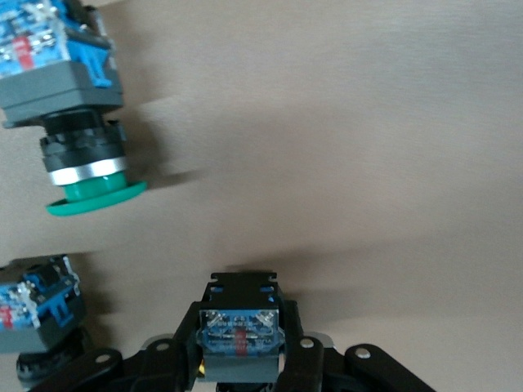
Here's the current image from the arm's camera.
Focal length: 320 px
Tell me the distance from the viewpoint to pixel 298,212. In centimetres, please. 14.6 cm
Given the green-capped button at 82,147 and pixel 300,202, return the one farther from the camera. Pixel 300,202
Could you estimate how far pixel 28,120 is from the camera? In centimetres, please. 11.7 cm
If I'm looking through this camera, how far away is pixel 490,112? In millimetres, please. 124 mm
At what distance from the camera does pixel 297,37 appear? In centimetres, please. 12.2 cm
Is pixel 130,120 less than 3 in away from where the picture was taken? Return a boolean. False
